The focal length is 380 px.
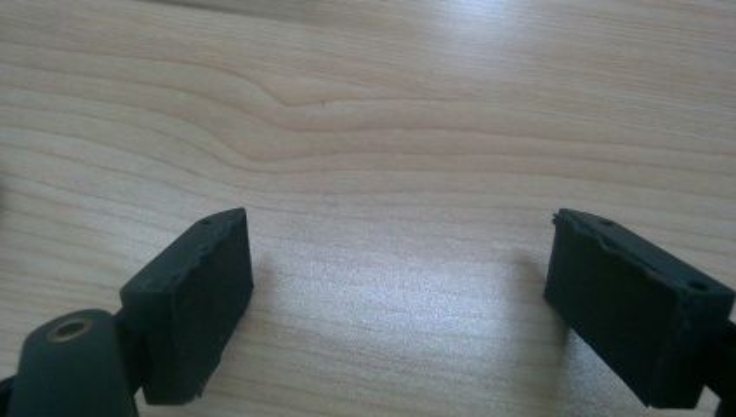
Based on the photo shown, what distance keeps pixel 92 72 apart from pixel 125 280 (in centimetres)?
9.0

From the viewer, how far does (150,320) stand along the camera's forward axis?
61 mm

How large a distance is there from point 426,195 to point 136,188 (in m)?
0.091

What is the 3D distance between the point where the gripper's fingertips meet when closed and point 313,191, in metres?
0.029

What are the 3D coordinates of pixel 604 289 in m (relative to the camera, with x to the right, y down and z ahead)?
(0.045, 0.015, 0.071)

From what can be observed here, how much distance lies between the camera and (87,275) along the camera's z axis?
0.342 ft

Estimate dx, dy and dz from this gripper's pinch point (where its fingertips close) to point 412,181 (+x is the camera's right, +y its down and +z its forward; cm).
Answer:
(0.5, -1.5, 0.7)

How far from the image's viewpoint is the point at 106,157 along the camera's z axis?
12.4 cm

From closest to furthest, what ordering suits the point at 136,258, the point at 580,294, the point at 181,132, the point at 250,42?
the point at 580,294 → the point at 136,258 → the point at 181,132 → the point at 250,42

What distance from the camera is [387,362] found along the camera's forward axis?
0.094 metres

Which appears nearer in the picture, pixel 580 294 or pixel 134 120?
pixel 580 294

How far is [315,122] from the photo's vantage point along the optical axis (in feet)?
0.428

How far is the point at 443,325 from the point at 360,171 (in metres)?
0.053

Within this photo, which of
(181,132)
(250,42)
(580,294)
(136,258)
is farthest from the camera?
(250,42)

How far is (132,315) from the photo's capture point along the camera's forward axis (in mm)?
61

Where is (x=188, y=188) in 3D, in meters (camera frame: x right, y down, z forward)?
(-0.056, -0.006, 0.118)

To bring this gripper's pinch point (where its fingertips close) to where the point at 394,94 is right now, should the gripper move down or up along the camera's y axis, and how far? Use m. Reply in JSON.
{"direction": "up", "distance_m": 0.047}

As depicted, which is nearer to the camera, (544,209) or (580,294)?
(580,294)

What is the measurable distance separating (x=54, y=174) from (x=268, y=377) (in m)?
0.097

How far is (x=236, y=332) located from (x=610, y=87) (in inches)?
5.93

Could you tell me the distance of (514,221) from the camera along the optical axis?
0.112m

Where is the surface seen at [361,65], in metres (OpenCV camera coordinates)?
(-0.002, -0.054, 0.144)

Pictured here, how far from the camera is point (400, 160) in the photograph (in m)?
0.123

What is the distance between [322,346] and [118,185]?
8.3 cm

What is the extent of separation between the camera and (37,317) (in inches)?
3.89

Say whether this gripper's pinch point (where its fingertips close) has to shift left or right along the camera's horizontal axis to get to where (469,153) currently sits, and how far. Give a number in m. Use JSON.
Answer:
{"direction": "right", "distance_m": 0.025}
